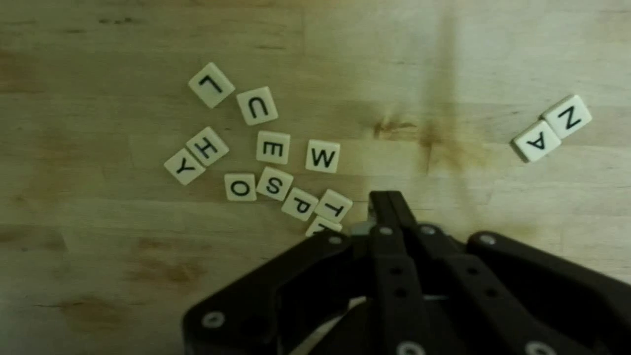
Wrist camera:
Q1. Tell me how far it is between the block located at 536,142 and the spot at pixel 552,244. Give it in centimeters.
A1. 8.0 centimetres

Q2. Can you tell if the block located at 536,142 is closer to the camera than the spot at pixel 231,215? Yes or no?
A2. yes

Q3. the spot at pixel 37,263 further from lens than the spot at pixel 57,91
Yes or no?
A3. yes

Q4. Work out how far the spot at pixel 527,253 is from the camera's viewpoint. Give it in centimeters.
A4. 11.3 centimetres

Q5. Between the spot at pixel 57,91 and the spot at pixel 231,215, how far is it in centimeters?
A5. 12.3 centimetres

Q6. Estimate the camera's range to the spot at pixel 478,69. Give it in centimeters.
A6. 19.1 centimetres

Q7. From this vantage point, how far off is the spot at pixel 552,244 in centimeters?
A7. 24.0 centimetres

